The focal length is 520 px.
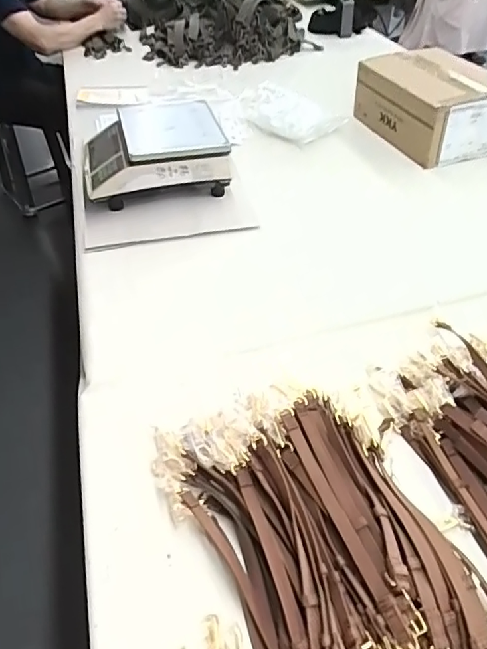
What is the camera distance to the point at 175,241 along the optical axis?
3.484 ft

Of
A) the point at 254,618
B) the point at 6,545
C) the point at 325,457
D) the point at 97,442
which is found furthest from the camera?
the point at 6,545

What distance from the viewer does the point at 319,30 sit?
189.5cm

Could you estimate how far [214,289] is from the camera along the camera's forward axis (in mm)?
1083

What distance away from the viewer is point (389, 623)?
1.706ft

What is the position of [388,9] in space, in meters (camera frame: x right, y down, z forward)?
(0.698, -1.519, 2.450)

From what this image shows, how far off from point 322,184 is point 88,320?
2.074 ft

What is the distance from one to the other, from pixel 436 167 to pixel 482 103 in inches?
6.46

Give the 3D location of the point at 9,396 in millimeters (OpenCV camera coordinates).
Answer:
(-774, 237, 1742)

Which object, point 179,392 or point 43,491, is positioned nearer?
point 179,392

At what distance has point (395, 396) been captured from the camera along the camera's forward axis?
29.68 inches

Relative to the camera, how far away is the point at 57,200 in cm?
235.7

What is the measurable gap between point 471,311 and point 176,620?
2.157 ft

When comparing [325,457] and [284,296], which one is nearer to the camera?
[325,457]

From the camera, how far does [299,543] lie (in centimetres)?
58.2

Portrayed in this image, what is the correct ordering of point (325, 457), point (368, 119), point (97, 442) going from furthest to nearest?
1. point (368, 119)
2. point (97, 442)
3. point (325, 457)

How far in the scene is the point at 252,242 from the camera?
110.1cm

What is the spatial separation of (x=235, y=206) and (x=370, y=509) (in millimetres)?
708

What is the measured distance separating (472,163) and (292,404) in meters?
0.873

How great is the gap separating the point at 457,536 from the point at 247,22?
1646mm

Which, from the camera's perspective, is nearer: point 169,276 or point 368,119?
point 169,276

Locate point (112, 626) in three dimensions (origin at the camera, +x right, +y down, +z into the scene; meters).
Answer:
(-0.141, 0.327, 0.572)

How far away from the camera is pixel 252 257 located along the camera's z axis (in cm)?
110.3
